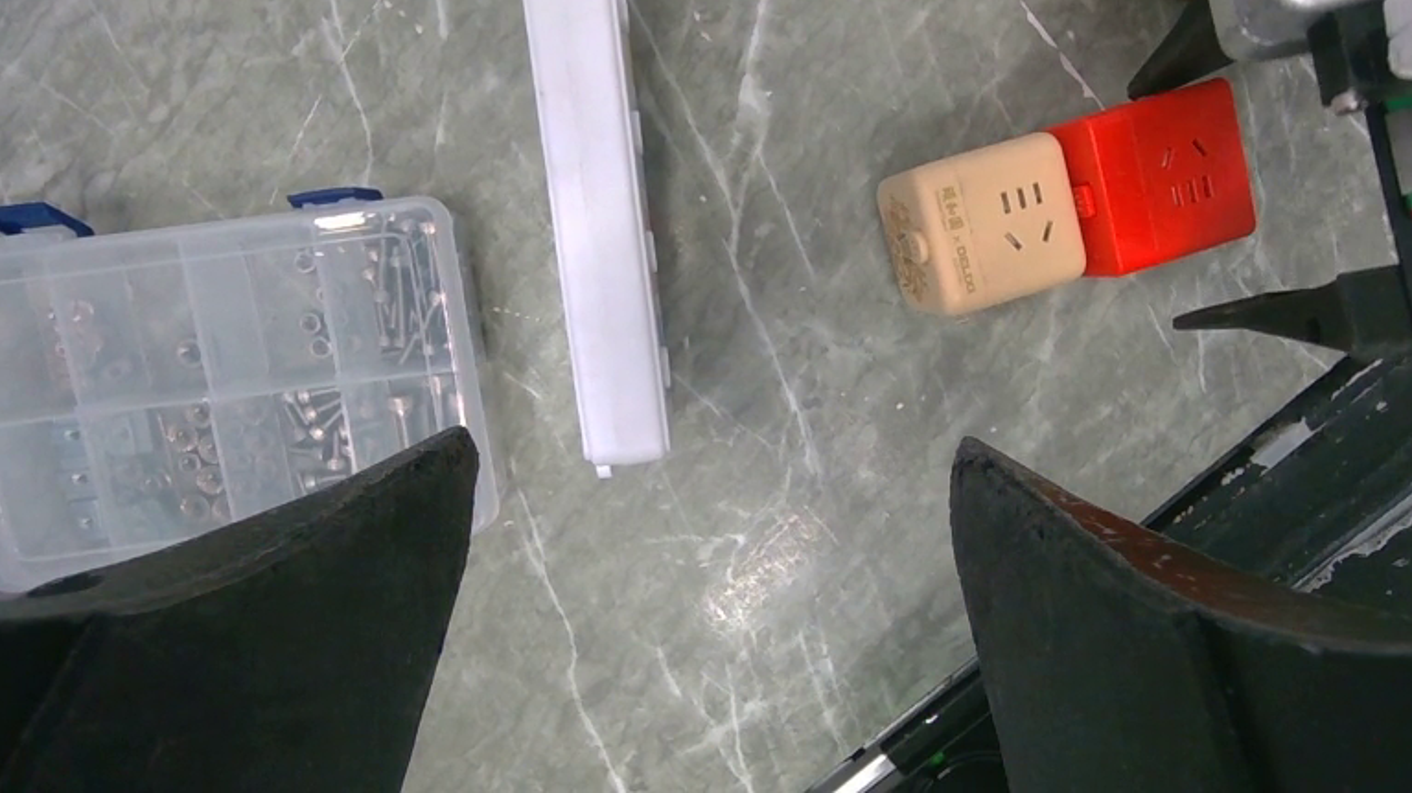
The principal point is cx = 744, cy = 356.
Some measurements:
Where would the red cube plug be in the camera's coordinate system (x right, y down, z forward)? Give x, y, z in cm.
14.7, -7.1, 28.3

